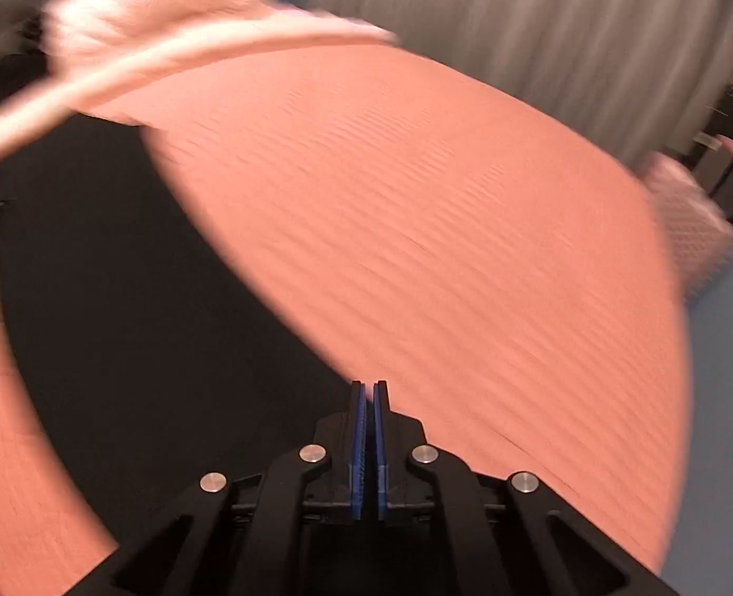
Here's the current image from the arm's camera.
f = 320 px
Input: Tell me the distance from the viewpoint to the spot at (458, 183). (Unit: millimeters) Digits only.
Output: 354
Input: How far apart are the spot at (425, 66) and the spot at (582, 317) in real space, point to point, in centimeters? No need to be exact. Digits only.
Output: 78
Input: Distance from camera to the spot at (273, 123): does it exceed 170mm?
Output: Yes.
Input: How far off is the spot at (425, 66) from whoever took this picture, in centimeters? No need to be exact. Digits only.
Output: 71
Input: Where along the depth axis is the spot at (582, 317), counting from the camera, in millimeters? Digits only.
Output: 277
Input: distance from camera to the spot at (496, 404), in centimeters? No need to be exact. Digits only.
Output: 20
